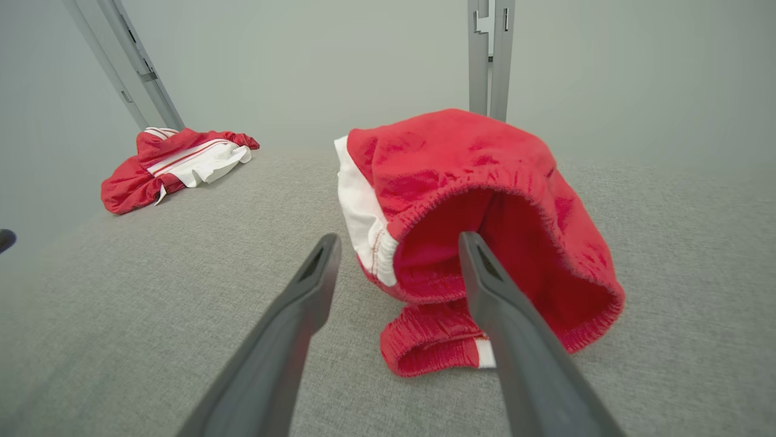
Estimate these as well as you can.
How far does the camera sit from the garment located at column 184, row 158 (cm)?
It's about 44.6 centimeters away.

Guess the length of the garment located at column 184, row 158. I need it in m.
That's around 0.220 meters.

